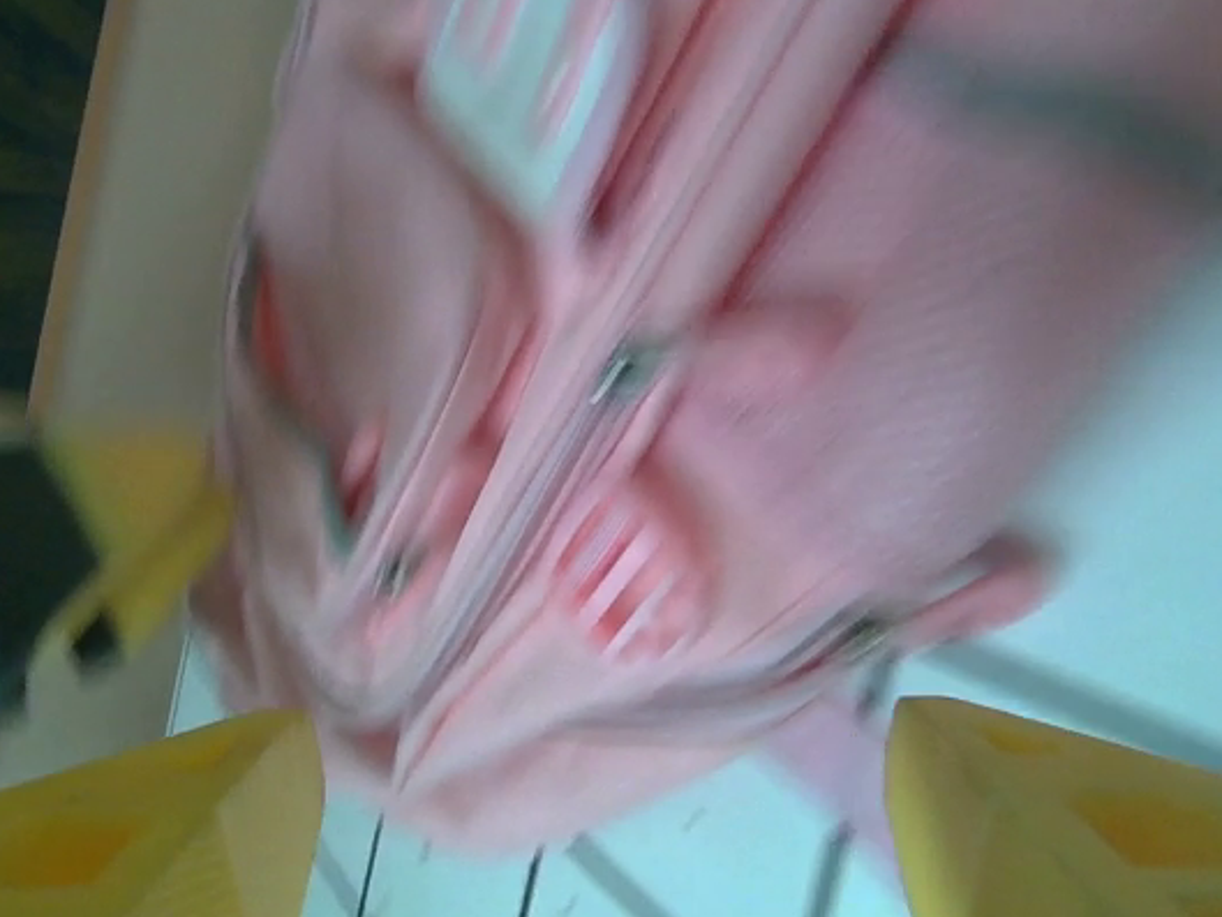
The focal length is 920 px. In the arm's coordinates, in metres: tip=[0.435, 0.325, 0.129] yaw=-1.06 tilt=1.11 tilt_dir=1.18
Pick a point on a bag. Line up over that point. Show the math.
Bag: at (765, 312)
Where the gripper would land: (1102, 725)
Offset right in the picture ≈ -0.020 m
Offset up in the picture ≈ 0.071 m
Picture right, in the arm's axes = (cos(yaw), sin(yaw)) = (cos(-1.06), sin(-1.06)) = (0.489, -0.872)
Picture up, in the arm's axes = (-sin(yaw), cos(yaw)) = (0.872, 0.489)
Move = offset right * picture right + offset up * picture up = -0.020 * (0.489, -0.872) + 0.071 * (0.872, 0.489) = (0.052, 0.052) m
New position = tip + move = (0.435, 0.325) + (0.052, 0.052) = (0.487, 0.377) m
Length of the move = sqrt(0.052^2 + 0.052^2) = 0.074 m
Lined up before the move (within 0.02 m)? 0.074 >= 0.02, so no
